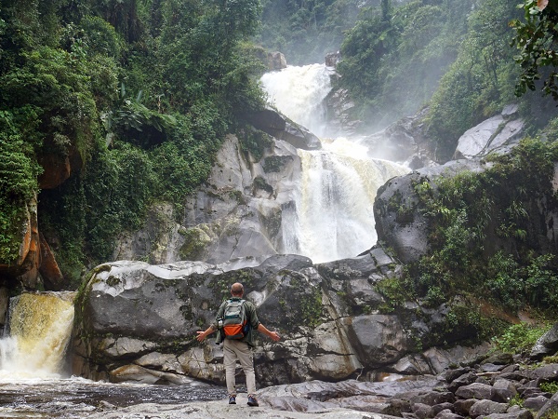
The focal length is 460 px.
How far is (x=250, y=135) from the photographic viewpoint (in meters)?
24.2

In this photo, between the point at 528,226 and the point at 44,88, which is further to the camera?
the point at 528,226

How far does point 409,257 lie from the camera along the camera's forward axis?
47.3ft

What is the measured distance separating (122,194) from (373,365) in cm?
1062

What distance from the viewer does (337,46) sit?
49.2 m

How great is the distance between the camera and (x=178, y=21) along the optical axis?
24177 millimetres

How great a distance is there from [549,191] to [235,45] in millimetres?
16173

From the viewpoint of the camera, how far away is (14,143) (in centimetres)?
1159

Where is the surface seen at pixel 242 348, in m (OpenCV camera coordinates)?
(-0.49, 1.83, 6.04)

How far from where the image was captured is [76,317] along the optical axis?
37.1ft

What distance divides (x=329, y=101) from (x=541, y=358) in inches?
1193

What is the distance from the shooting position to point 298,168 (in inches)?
924

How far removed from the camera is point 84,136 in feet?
44.2

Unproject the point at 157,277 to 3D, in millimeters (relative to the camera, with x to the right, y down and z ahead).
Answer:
(-3194, 1772, 11928)

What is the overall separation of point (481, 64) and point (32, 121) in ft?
74.6

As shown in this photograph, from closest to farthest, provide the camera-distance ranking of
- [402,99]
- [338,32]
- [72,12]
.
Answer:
[72,12] < [402,99] < [338,32]

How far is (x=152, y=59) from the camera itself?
2270 centimetres

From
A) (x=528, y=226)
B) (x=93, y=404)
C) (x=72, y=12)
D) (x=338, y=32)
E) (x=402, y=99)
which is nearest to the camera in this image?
(x=93, y=404)

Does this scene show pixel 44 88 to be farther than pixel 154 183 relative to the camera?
No

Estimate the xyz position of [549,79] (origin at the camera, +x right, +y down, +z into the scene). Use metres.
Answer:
(2.70, -1.30, 4.77)

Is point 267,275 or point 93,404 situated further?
point 267,275

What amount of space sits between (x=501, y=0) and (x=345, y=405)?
73.0 feet

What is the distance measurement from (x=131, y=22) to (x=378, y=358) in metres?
19.7
